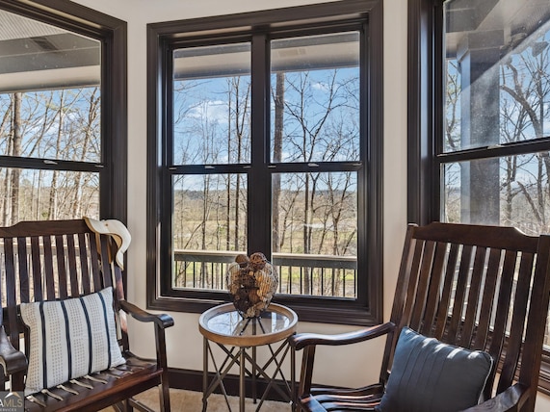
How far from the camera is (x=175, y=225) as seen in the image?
2307 millimetres

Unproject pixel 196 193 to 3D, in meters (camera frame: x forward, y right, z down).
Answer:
(2.27, -0.54, -0.08)

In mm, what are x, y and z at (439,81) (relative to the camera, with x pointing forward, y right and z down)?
(1888, 930, -705)

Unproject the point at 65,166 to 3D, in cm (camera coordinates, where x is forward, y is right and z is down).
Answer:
(207, -133, -25)

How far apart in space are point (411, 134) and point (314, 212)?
72 centimetres

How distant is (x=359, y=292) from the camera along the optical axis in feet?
6.76

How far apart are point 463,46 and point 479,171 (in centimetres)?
68

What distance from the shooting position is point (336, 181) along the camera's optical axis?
2.09 metres

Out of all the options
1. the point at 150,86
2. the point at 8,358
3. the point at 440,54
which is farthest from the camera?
the point at 150,86

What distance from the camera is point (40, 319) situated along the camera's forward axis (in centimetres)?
155

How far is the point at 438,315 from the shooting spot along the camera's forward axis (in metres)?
1.48

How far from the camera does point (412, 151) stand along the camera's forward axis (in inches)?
74.0

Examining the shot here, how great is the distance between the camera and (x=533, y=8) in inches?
58.6

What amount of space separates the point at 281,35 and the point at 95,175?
5.08ft

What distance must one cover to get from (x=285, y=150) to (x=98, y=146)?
1.27m

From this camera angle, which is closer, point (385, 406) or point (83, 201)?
point (385, 406)

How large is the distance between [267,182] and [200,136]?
1.89 feet

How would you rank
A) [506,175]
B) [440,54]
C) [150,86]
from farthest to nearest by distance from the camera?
[150,86], [440,54], [506,175]

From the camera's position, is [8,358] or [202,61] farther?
[202,61]

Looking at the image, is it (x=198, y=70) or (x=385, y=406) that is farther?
(x=198, y=70)

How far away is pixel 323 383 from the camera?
6.74 feet

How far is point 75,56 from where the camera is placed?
84.7 inches

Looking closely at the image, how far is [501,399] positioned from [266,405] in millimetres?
1365
